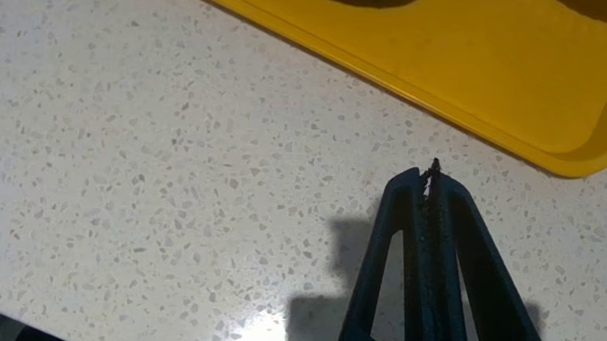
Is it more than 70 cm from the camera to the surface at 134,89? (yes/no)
no

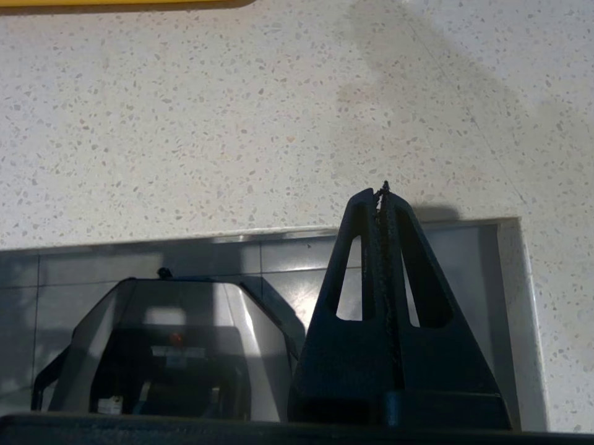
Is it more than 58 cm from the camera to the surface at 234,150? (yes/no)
no

